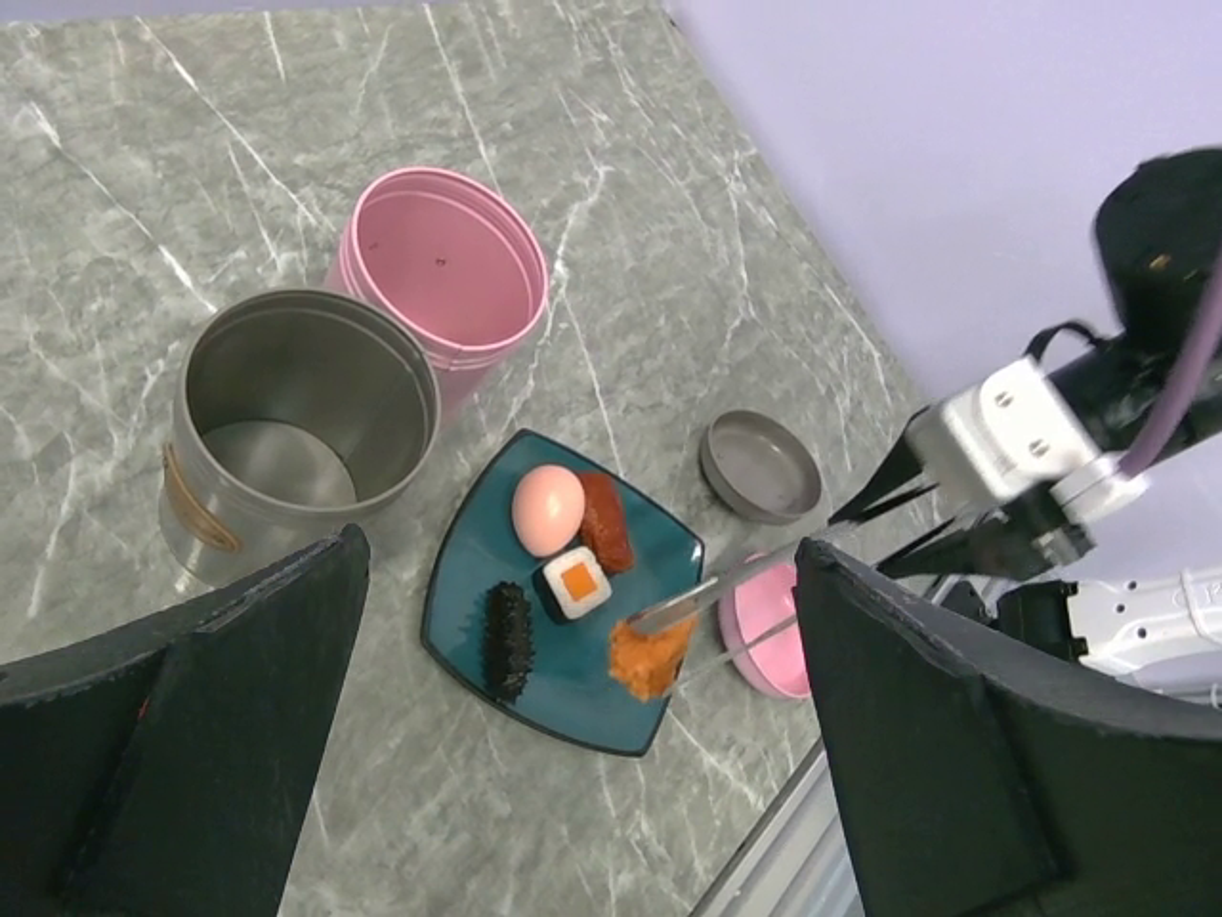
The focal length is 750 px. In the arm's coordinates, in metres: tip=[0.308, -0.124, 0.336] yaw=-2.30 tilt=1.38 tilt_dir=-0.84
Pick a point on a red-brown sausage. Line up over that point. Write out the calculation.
Red-brown sausage: pixel (606, 520)
Spot straight below the gripper: (292, 730)
Gap right in the image ≈ 0.173 m
Gap up in the image ≈ 0.149 m
Image right, in the arm's axes = (cos(yaw), sin(yaw)) = (cos(-2.30), sin(-2.30)) = (-0.666, -0.746)
Image up, in the arm's axes = (-sin(yaw), cos(yaw)) = (0.746, -0.666)
Move = gap right · image right + gap up · image up = 0.173 · (-0.666, -0.746) + 0.149 · (0.746, -0.666) = (-0.004, -0.228) m
Goal = tip + move = (0.308, -0.124) + (-0.004, -0.228) = (0.304, -0.352) m
Length of the move = √((-0.004)² + (-0.228)²) = 0.228 m
Lined up before the move (within 0.02 m)? 0.228 ≥ 0.02, so no
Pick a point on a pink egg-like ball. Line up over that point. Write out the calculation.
Pink egg-like ball: pixel (548, 509)
Spot straight below the gripper: (292, 730)
Gap right in the image ≈ 0.121 m
Gap up in the image ≈ 0.140 m
Image right, in the arm's axes = (cos(yaw), sin(yaw)) = (cos(-2.30), sin(-2.30)) = (-0.666, -0.746)
Image up, in the arm's axes = (-sin(yaw), cos(yaw)) = (0.746, -0.666)
Move = gap right · image right + gap up · image up = 0.121 · (-0.666, -0.746) + 0.140 · (0.746, -0.666) = (0.024, -0.184) m
Goal = tip + move = (0.308, -0.124) + (0.024, -0.184) = (0.332, -0.308) m
Length of the move = √(0.024² + (-0.184)²) = 0.186 m
Lined up before the move (within 0.02 m)? 0.186 ≥ 0.02, so no
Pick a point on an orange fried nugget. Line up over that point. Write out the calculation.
Orange fried nugget: pixel (650, 654)
Spot straight below the gripper: (292, 730)
Gap right in the image ≈ 0.144 m
Gap up in the image ≈ 0.035 m
Image right, in the arm's axes = (cos(yaw), sin(yaw)) = (cos(-2.30), sin(-2.30)) = (-0.666, -0.746)
Image up, in the arm's axes = (-sin(yaw), cos(yaw)) = (0.746, -0.666)
Move = gap right · image right + gap up · image up = 0.144 · (-0.666, -0.746) + 0.035 · (0.746, -0.666) = (-0.070, -0.131) m
Goal = tip + move = (0.308, -0.124) + (-0.070, -0.131) = (0.238, -0.255) m
Length of the move = √((-0.070)² + (-0.131)²) = 0.149 m
Lined up before the move (within 0.02 m)? 0.149 ≥ 0.02, so no
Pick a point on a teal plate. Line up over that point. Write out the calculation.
Teal plate: pixel (468, 564)
Spot straight below the gripper: (292, 730)
Gap right in the image ≈ 0.083 m
Gap up in the image ≈ 0.105 m
Image right, in the arm's axes = (cos(yaw), sin(yaw)) = (cos(-2.30), sin(-2.30)) = (-0.666, -0.746)
Image up, in the arm's axes = (-sin(yaw), cos(yaw)) = (0.746, -0.666)
Move = gap right · image right + gap up · image up = 0.083 · (-0.666, -0.746) + 0.105 · (0.746, -0.666) = (0.023, -0.132) m
Goal = tip + move = (0.308, -0.124) + (0.023, -0.132) = (0.331, -0.256) m
Length of the move = √(0.023² + (-0.132)²) = 0.134 m
Lined up before the move (within 0.02 m)? 0.134 ≥ 0.02, so no
